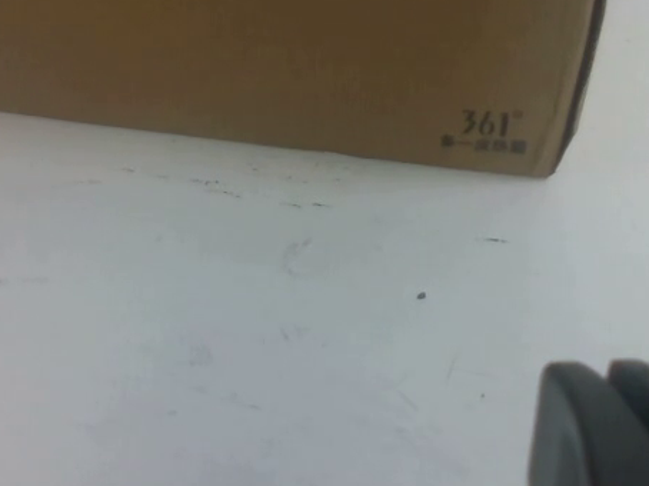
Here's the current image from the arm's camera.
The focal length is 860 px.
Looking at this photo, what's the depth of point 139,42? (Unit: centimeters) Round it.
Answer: 41
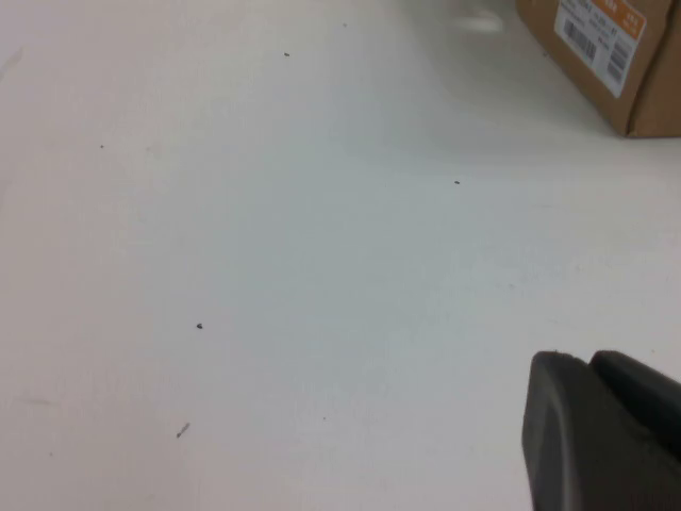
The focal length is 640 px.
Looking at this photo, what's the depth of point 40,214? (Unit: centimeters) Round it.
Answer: 33
